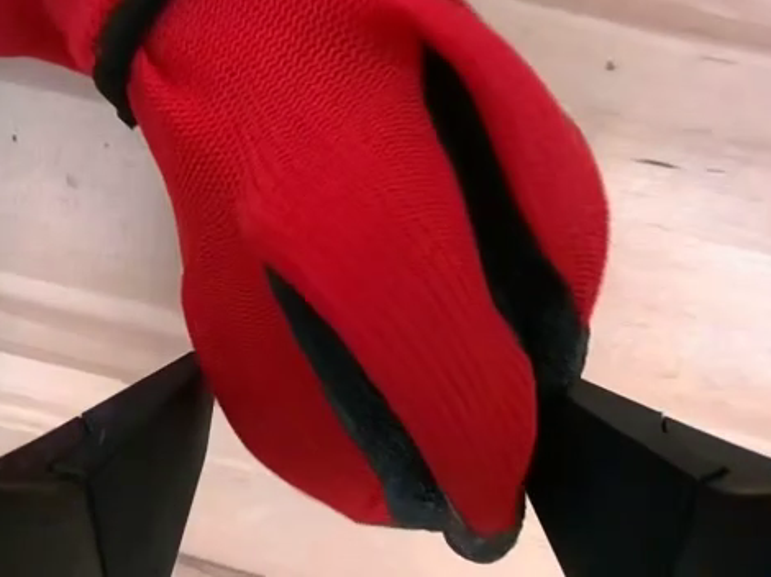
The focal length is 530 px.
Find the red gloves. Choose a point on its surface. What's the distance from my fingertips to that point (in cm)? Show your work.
Where the fingertips would meet: pixel (358, 379), depth ≈ 11.0 cm
Red gloves: pixel (355, 233), depth ≈ 6.6 cm
Forward = object depth - fingertip depth = 6.6 - 11.0 = -4.4 cm
Right of the fingertips ≈ -0.4 cm
Down from the fingertips ≈ -2.6 cm
Straight-line distance = sqrt(forward^2 + right^2 + down^2) = sqrt((-4.4)^2 + (-0.4)^2 + (-2.6)^2) = 5.1 cm
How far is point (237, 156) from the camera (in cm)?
6.6
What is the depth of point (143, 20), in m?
0.07
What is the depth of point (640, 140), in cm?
11.8
